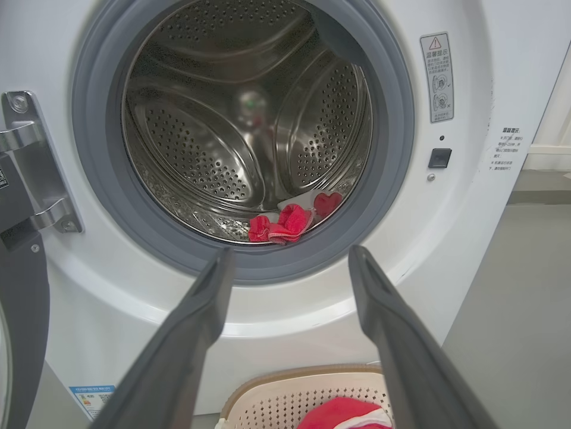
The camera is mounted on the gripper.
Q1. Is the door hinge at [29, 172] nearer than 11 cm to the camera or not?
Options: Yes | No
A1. No

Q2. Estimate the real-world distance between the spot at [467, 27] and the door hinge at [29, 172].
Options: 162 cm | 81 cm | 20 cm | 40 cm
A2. 40 cm

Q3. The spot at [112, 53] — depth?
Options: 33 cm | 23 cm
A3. 23 cm

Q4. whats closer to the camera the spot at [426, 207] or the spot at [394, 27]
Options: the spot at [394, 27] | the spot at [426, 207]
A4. the spot at [394, 27]

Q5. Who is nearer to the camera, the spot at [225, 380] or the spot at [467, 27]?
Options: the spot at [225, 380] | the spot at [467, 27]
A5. the spot at [467, 27]

